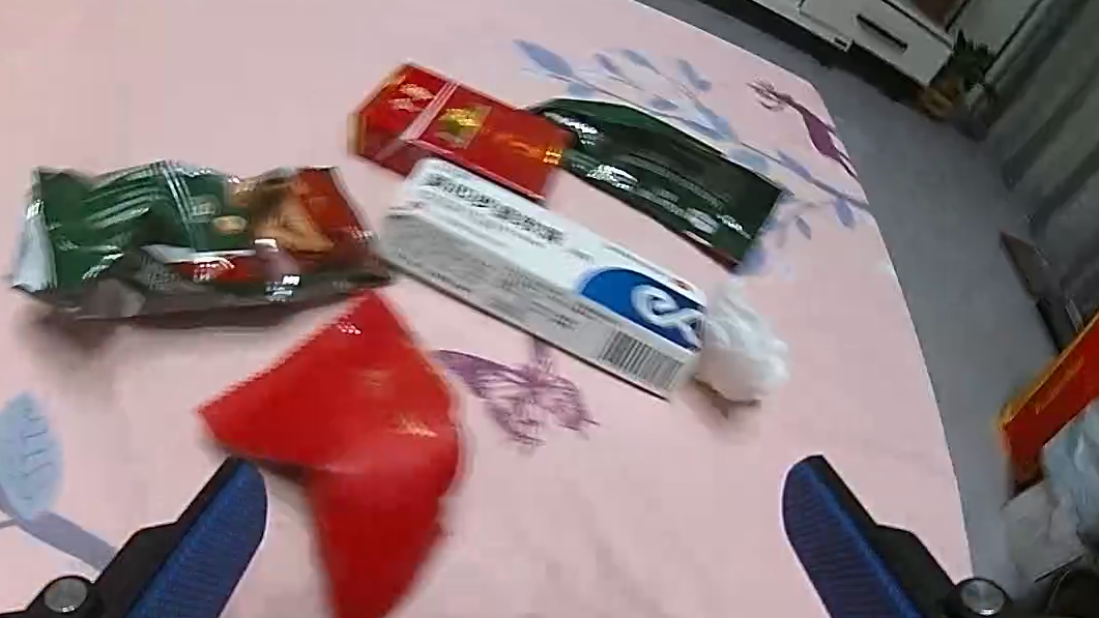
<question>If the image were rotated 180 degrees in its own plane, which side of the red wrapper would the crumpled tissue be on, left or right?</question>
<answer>Left.</answer>
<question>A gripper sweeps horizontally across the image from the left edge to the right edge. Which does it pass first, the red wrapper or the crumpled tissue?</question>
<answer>The red wrapper.</answer>
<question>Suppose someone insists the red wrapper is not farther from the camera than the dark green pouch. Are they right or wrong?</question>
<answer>Right.</answer>
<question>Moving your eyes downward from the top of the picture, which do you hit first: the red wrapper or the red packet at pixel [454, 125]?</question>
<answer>The red packet.</answer>
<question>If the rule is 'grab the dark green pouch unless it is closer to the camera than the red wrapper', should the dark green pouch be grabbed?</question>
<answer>Yes.</answer>
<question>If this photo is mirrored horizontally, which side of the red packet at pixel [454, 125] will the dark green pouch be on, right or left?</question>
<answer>Left.</answer>
